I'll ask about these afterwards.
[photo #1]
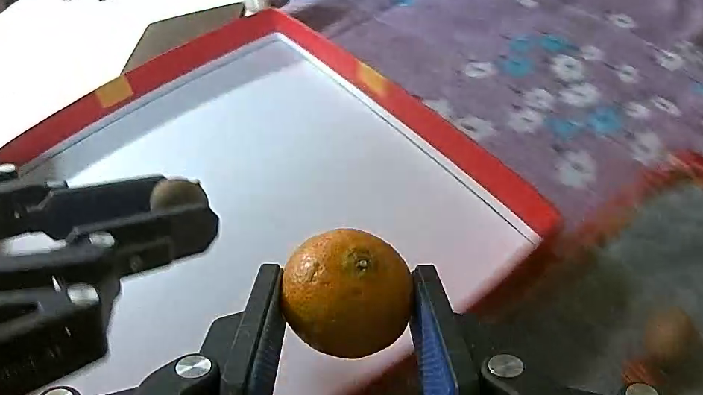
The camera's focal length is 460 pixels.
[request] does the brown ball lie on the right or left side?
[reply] Right
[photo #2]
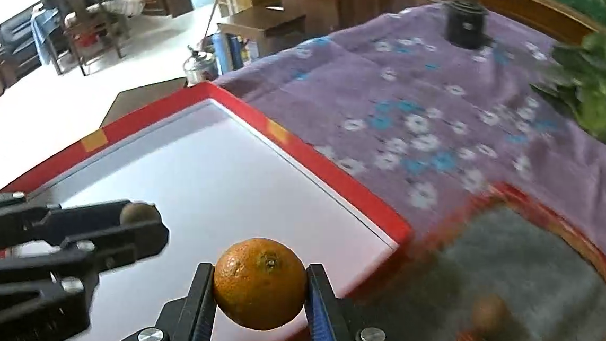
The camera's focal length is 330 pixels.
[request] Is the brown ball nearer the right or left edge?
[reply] Right
